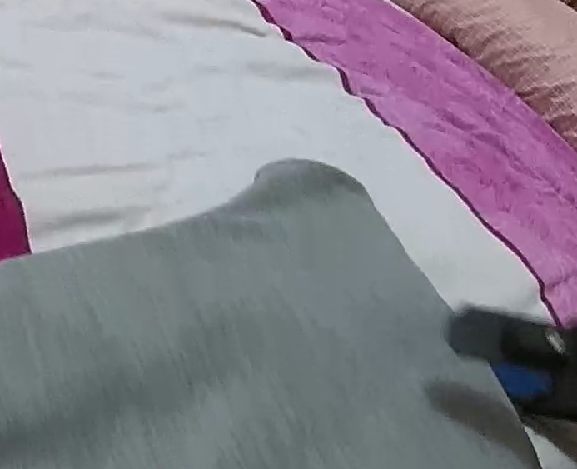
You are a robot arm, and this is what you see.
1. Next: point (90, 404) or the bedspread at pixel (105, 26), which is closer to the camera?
point (90, 404)
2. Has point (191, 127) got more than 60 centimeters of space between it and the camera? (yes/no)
no
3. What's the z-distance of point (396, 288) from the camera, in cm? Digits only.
21.6
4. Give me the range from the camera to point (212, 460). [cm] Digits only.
12.7
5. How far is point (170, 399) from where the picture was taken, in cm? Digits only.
13.4
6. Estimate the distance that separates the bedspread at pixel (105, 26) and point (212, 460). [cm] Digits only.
33.1
